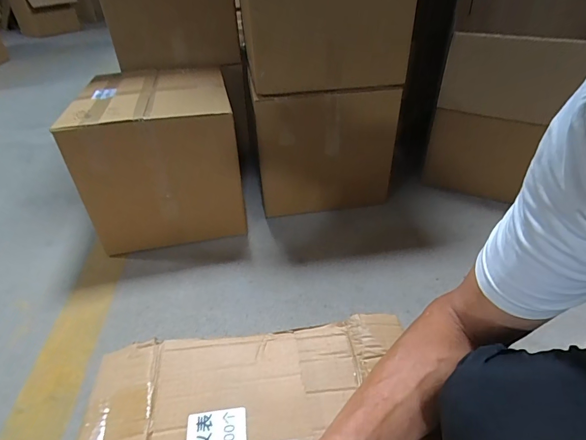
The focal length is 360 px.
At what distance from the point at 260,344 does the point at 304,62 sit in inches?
33.88

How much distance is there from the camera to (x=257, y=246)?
3.577 ft

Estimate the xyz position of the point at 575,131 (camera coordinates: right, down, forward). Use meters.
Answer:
(0.188, -0.059, 0.237)

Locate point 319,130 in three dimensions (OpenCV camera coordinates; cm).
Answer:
(8.2, -27.6, 109.4)

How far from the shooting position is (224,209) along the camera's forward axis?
1073 millimetres

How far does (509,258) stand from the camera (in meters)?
0.312

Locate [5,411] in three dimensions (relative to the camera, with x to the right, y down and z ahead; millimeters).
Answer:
(-571, 379, 706)

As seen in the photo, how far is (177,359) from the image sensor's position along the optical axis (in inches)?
16.82

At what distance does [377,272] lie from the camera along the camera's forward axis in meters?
0.968

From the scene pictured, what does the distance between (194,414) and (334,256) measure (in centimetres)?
71.1

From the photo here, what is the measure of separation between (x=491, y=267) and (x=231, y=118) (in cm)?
73.8

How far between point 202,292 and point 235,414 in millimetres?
594

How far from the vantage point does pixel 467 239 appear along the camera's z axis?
42.31 inches

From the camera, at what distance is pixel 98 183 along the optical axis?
0.921 metres

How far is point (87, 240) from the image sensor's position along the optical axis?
43.69 inches

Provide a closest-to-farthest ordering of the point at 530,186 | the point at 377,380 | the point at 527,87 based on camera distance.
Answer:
the point at 530,186, the point at 377,380, the point at 527,87

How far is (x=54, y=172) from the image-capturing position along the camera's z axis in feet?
4.655

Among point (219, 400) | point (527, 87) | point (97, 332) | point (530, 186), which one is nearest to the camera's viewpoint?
point (530, 186)

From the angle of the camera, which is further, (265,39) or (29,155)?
(29,155)

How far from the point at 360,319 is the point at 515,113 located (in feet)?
4.124

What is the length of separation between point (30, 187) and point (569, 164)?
5.475 ft

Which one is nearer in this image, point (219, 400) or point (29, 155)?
point (219, 400)

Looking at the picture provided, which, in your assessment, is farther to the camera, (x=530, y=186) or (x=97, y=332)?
(x=97, y=332)
